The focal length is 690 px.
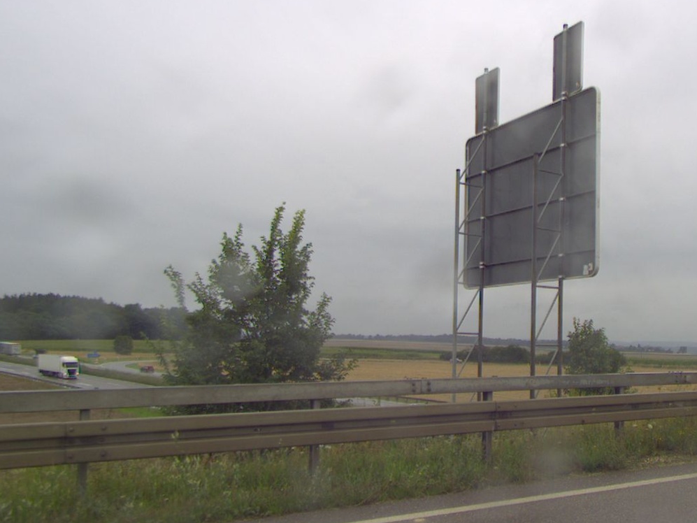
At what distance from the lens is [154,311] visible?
16.0 metres

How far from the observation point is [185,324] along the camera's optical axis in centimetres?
1430

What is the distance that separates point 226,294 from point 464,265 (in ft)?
18.9

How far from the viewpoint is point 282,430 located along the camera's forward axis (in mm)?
5974

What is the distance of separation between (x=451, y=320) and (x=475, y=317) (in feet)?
1.47

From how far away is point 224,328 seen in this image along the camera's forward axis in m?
14.3

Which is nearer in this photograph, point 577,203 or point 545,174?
point 577,203

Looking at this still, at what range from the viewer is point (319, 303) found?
54.9 ft

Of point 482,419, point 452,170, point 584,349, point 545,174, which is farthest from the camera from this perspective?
point 584,349

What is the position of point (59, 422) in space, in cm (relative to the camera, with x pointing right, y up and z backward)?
(-214, -116, -532)

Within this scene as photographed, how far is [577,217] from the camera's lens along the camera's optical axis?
897 cm

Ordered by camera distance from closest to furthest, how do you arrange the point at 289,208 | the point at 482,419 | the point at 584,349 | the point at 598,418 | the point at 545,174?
the point at 482,419 < the point at 598,418 < the point at 545,174 < the point at 289,208 < the point at 584,349

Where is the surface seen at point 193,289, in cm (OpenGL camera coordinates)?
(-347, -62, -1611)

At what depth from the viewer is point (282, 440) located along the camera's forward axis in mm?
5984

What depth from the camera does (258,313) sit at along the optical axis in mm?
14964

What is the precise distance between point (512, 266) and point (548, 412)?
328cm

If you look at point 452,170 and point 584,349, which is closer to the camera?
point 452,170

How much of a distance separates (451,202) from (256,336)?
5840 mm

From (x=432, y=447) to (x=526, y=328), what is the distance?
2495 millimetres

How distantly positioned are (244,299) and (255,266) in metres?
0.85

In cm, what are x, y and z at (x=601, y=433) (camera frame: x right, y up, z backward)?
(296, -193, -768)

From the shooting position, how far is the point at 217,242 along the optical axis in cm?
1516

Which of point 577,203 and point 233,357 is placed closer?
point 577,203
